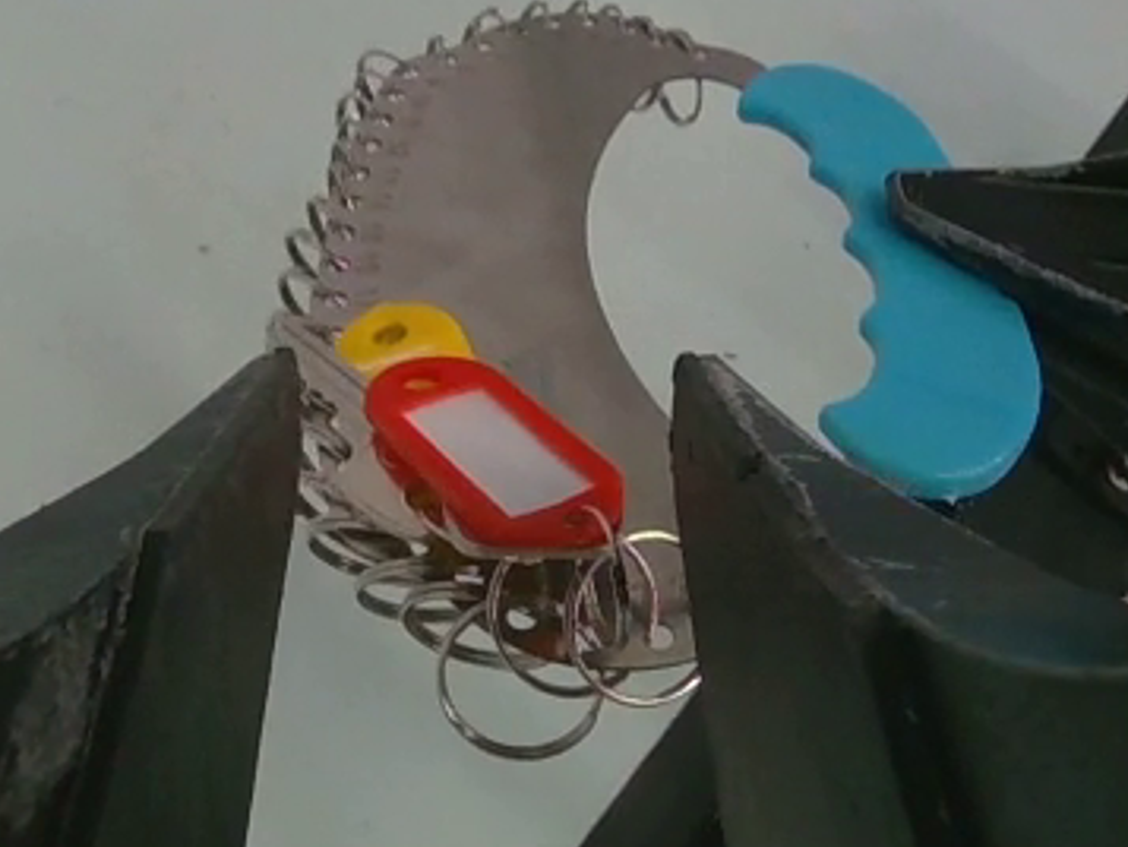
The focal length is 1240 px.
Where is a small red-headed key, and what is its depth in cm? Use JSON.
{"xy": [510, 475], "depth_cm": 16.5}
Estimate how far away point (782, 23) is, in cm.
60.8
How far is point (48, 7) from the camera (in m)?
0.517
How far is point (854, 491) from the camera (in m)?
0.105
